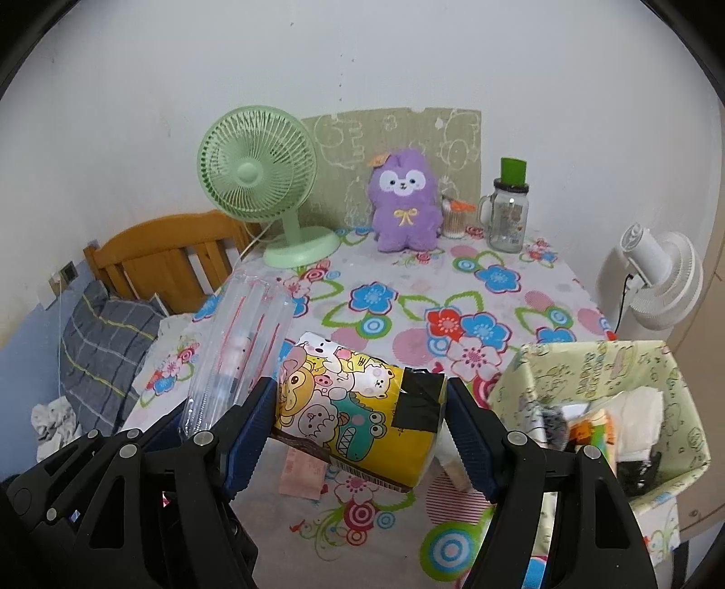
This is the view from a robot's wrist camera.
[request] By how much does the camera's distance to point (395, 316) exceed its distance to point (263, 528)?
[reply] 20.7 cm
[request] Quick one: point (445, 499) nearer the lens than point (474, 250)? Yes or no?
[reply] yes
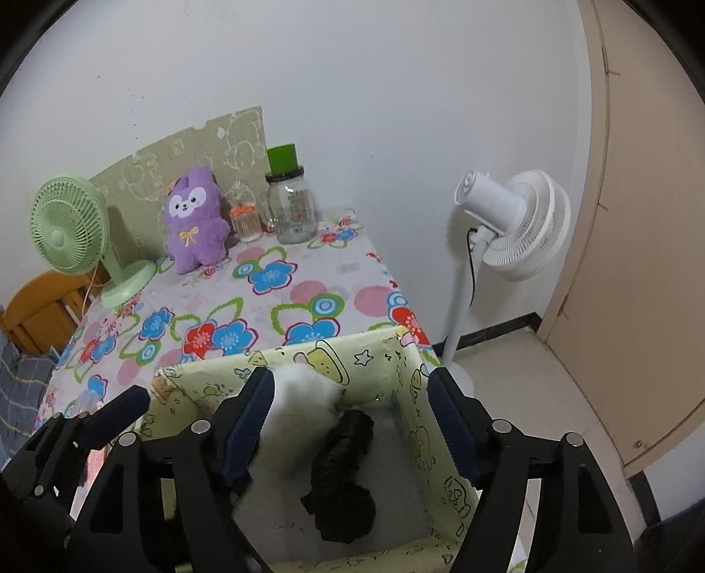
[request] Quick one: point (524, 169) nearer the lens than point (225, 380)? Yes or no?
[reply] no
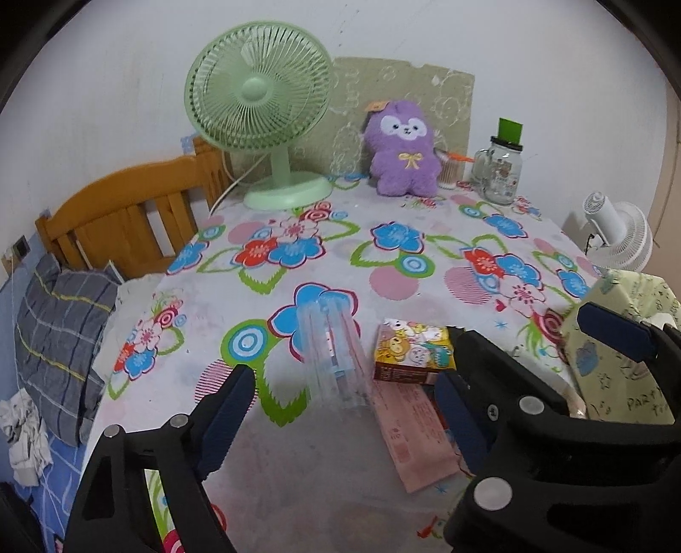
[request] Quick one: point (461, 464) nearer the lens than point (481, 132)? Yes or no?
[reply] yes
